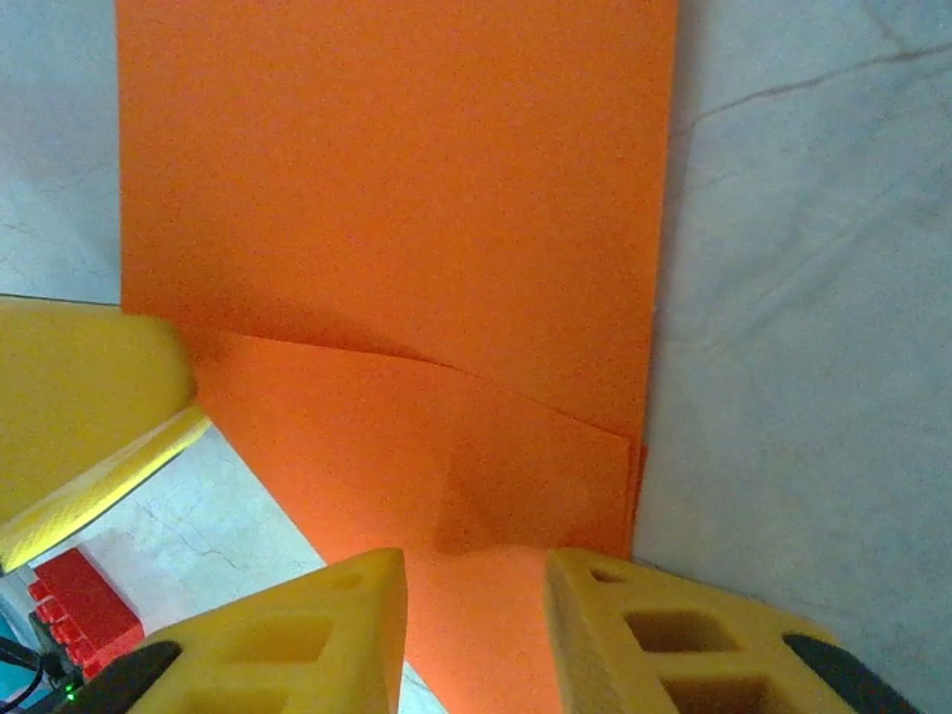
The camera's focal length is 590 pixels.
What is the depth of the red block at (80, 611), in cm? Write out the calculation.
True size ≈ 3.6 cm
Edges: (52, 635), (109, 588)
Size in the image = √((109 - 52)² + (635 - 588)²) = 74 px
Depth = focal length · true size / size in the image = 590 · 3.6 / 74 = 28.7 cm
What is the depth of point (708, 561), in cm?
7.5
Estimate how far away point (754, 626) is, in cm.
6.4
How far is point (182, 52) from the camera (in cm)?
10.0
